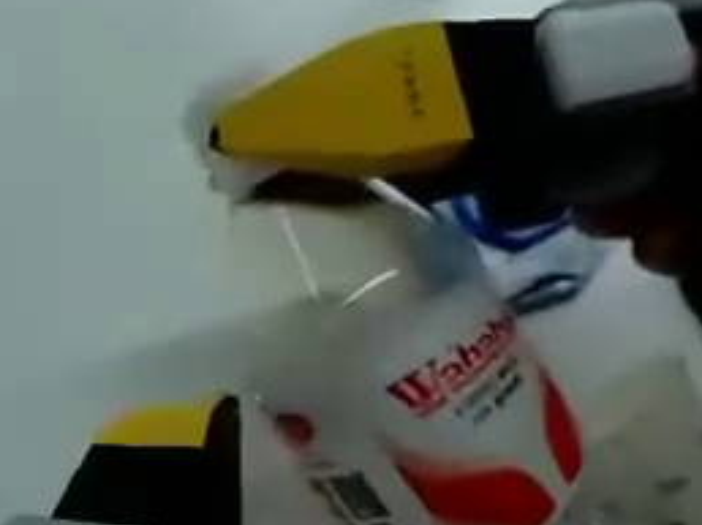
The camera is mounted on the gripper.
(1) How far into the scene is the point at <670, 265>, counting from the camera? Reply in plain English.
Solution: Along the camera's viewing axis, the point at <670, 265> is 16.2 centimeters out.
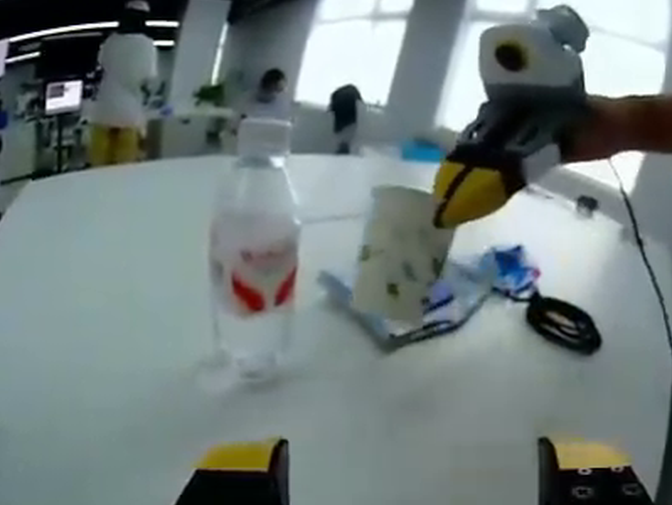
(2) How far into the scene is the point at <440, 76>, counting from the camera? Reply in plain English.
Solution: Along the camera's viewing axis, the point at <440, 76> is 281.5 centimeters out.
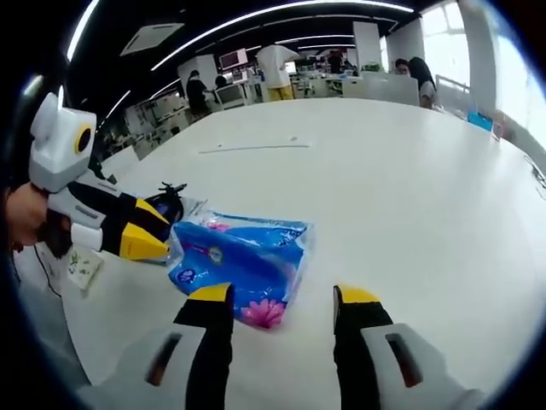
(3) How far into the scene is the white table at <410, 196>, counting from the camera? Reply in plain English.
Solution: Along the camera's viewing axis, the white table at <410, 196> is 19.3 centimeters out.
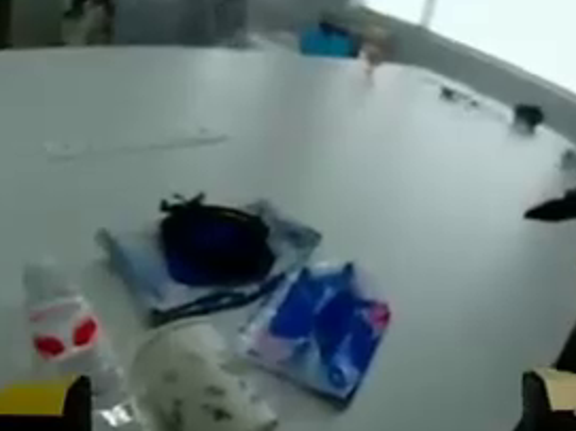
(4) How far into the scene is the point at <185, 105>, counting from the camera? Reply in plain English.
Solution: Along the camera's viewing axis, the point at <185, 105> is 80.6 centimeters out.
